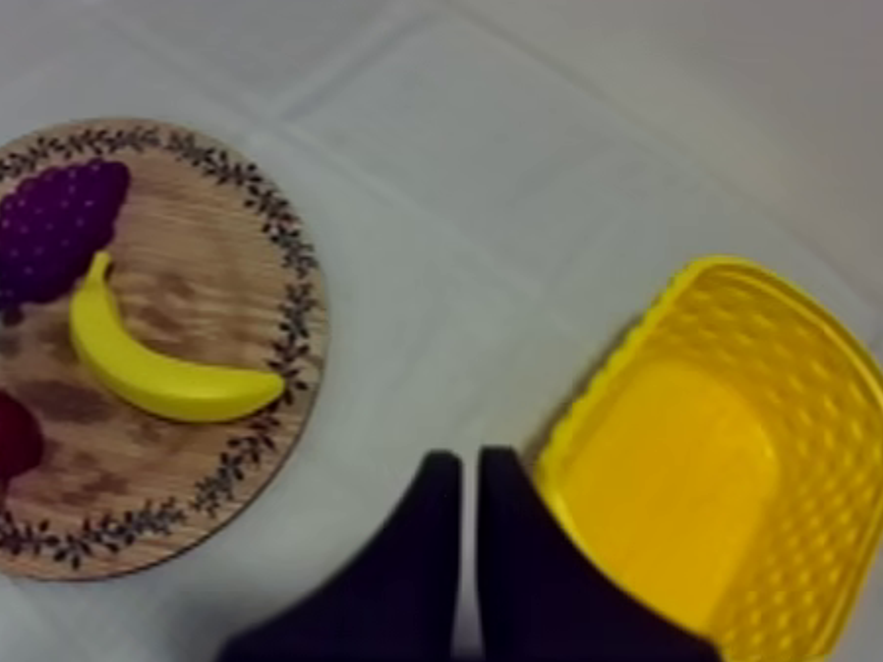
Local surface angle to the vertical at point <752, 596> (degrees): 18°
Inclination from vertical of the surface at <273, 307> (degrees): 82°
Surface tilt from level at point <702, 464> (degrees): 1°
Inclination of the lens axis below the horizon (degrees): 62°
